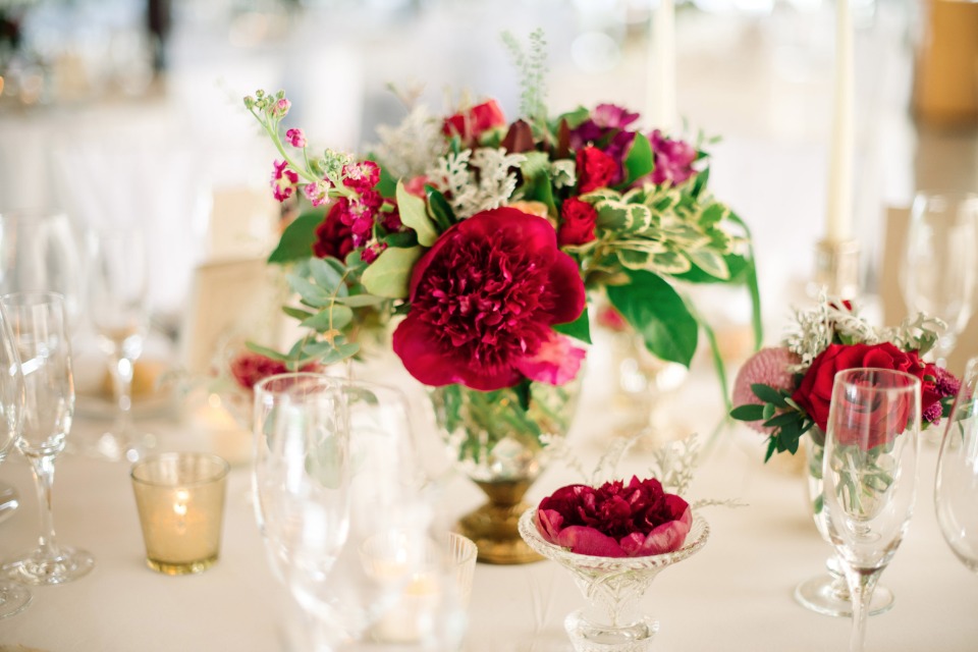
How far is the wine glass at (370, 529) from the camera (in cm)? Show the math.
Edge pixels: (307, 372), (394, 649)
Real span ≈ 18.4 cm
Apparent span = √((394 − 307)² + (649 − 372)²) = 290 px
Focal length ≈ 1050 px
Distance from the camera = focal length × real span / apparent span = 1050 × 18.4 / 290 = 66.6 cm
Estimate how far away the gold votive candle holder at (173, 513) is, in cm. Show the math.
Edge pixels: (180, 452), (180, 575)
Real span ≈ 11.1 cm
Apparent span = 575 − 452 = 123 px
Distance from the camera = focal length × real span / apparent span = 1050 × 11.1 / 123 = 94.8 cm
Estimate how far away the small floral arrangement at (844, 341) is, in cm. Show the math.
Edge pixels: (733, 418), (953, 373)
Real span ≈ 18.8 cm
Apparent span = √((953 − 733)² + (418 − 373)²) = 225 px
Distance from the camera = focal length × real span / apparent span = 1050 × 18.8 / 225 = 87.7 cm
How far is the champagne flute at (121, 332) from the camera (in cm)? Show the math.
Edge pixels: (117, 229), (127, 461)
Real span ≈ 28.0 cm
Apparent span = √((127 − 117)² + (461 − 229)²) = 232 px
Distance from the camera = focal length × real span / apparent span = 1050 × 28.0 / 232 = 126.7 cm
